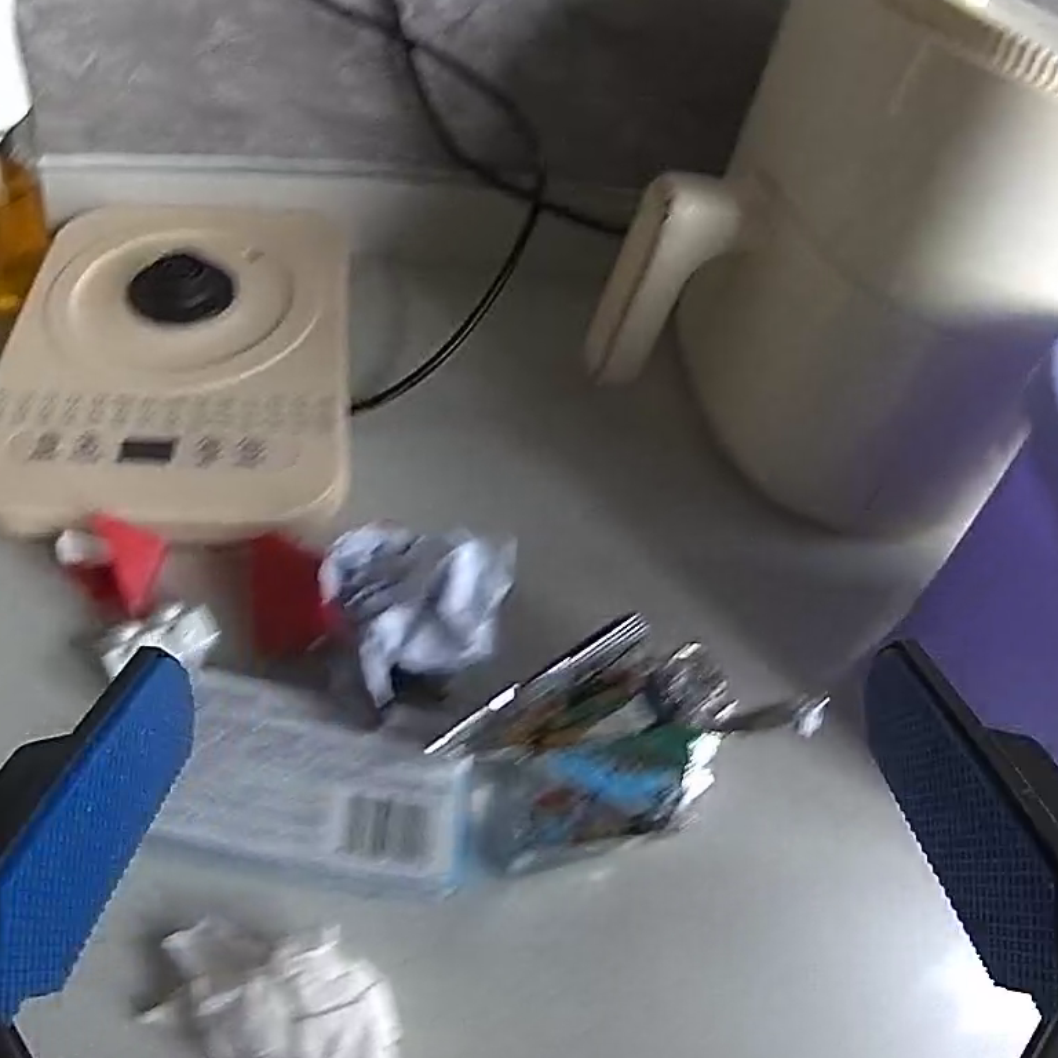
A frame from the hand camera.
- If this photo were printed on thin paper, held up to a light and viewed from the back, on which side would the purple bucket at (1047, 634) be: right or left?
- Left
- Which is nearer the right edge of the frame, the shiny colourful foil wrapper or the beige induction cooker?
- The shiny colourful foil wrapper
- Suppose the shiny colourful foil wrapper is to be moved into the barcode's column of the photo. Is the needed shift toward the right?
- No
